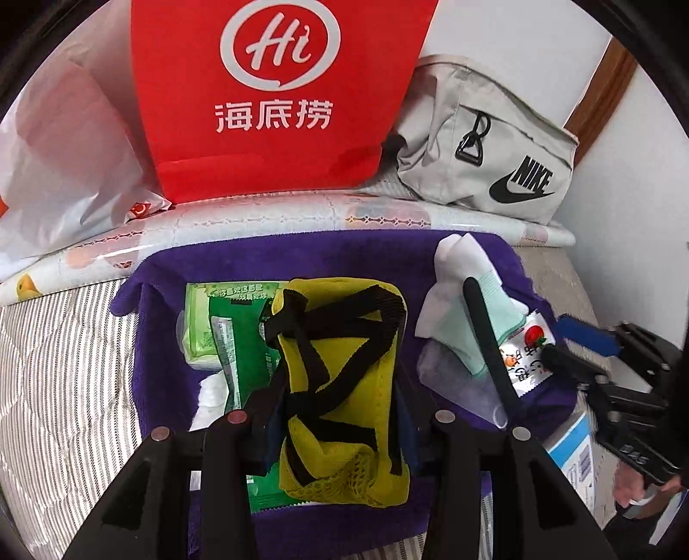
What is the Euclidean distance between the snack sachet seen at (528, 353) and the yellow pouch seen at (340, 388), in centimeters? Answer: Straight line: 18.8 cm.
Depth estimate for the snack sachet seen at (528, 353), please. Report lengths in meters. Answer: 0.187 m.
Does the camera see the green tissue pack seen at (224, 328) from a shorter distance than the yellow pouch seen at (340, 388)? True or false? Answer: False
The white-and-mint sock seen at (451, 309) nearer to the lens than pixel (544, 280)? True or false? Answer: True
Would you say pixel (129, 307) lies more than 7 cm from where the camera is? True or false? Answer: True
